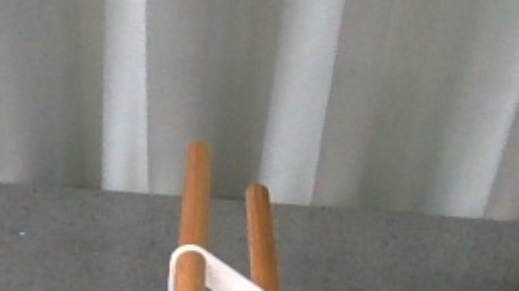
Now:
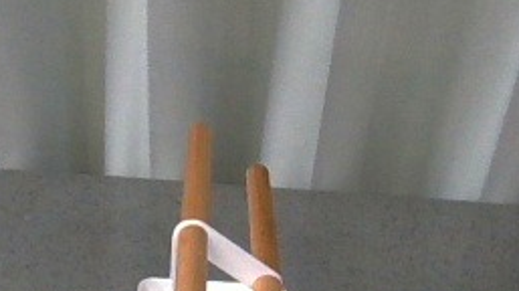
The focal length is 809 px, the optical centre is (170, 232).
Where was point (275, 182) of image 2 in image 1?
[275, 199]
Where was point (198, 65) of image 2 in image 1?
[198, 79]
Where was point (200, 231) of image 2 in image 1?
[199, 257]
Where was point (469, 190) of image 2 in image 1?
[472, 206]
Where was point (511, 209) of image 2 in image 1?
[514, 226]
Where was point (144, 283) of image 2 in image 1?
out of view
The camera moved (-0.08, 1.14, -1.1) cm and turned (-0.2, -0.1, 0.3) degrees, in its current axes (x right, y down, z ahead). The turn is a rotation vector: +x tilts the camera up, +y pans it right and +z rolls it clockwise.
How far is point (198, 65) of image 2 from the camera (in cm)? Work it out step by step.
Same point in image 1: (198, 79)
Lens distortion: small
Without the rotation = (198, 79) rotated by (0.2, 0.1, -0.3) degrees = (199, 76)
Disparity in y = 76 - 65 = 11 px
Pixels from centre = 76 - 232 = -156 px
Depth = (focal length × move down - pixels from centre × move ahead) / disparity = (809 × 1.14 - (-156) × (-1.1)) / 11 = (922.26 - 171.6) / 11 = 750.66 / 11 = 68.2 cm
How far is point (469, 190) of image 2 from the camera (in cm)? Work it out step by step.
Same point in image 1: (472, 206)
Lens distortion: small
Without the rotation = (472, 206) rotated by (0.2, 0.1, -0.3) degrees = (473, 202)
Disparity in y = 202 - 190 = 12 px
Pixels from centre = 202 - 232 = -30 px
Depth = (focal length × move down - pixels from centre × move ahead) / disparity = (809 × 1.14 - (-30) × (-1.1)) / 12 = (922.26 - 33) / 12 = 889.26 / 12 = 74.1 cm
